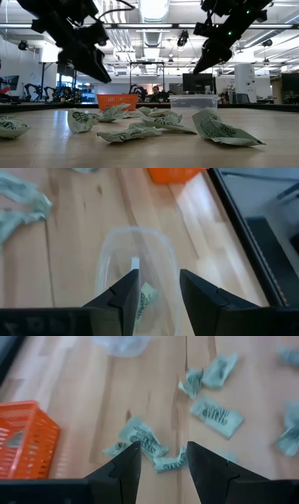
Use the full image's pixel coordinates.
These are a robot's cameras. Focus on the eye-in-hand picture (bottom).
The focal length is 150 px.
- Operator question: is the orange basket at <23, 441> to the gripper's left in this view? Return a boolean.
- True
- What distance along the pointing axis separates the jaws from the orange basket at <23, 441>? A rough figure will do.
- 0.05 metres.
